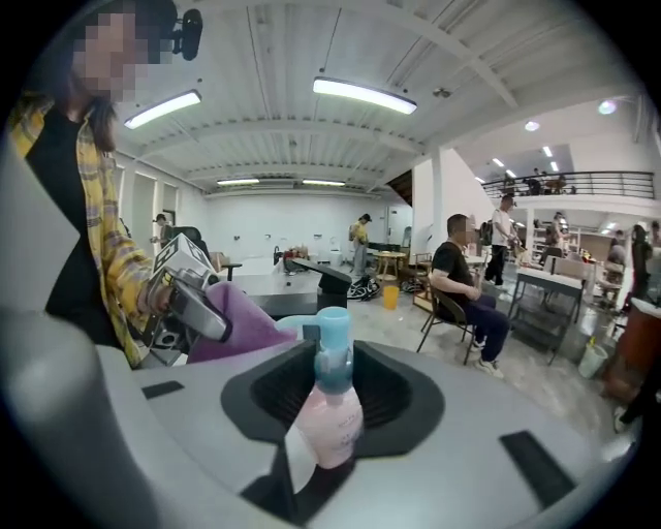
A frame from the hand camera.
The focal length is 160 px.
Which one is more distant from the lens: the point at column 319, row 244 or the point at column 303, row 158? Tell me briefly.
The farther one is the point at column 319, row 244.
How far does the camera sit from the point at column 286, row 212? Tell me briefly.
Maybe 16.9 feet.
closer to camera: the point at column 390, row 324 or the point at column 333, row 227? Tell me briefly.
The point at column 390, row 324 is nearer.
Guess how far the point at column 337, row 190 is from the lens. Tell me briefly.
It's 16.6 feet away.
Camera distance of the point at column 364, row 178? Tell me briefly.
Looks like 13.6 feet.
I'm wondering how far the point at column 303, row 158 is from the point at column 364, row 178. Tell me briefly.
Best guess: 5.9 feet.
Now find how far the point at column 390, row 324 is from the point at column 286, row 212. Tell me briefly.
About 16.0 feet.
